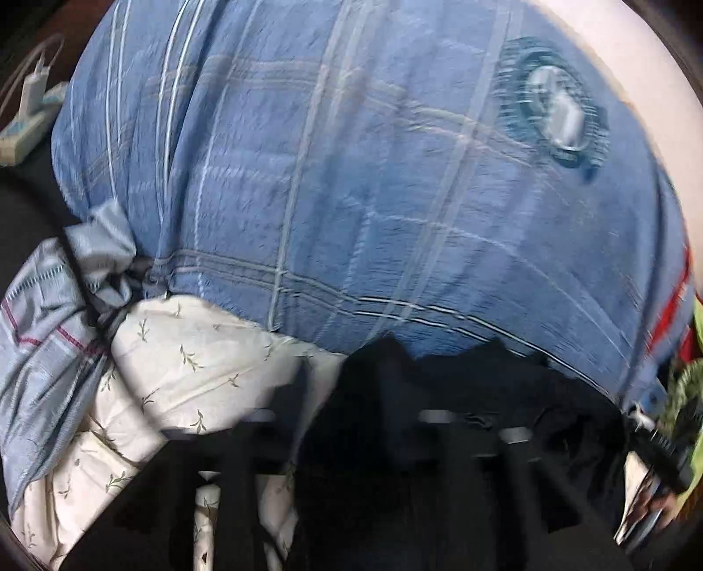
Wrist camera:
Operator: What's the camera depth reading for the point at (352, 175)? Measure in mm. Roughly is fine. Just the number.
Robot: 166
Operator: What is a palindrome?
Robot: A palindrome is a word or phrase that reads the same forwards and backwards, such as "level".
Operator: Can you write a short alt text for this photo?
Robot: A gripper hovers over a pile of blue, black and cream fabrics.
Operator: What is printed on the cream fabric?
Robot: Small leafy sprigs
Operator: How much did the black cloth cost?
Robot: Can't tell from the photo
